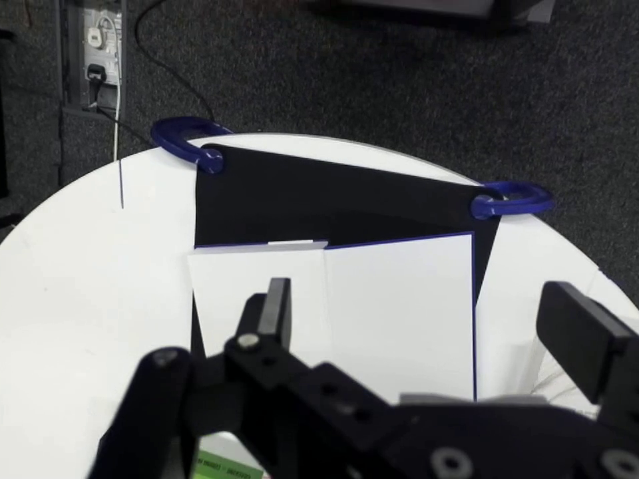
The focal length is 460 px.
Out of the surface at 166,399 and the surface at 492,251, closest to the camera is the surface at 166,399.
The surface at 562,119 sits 114.2cm from the camera.
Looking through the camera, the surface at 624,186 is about 116.7cm away.
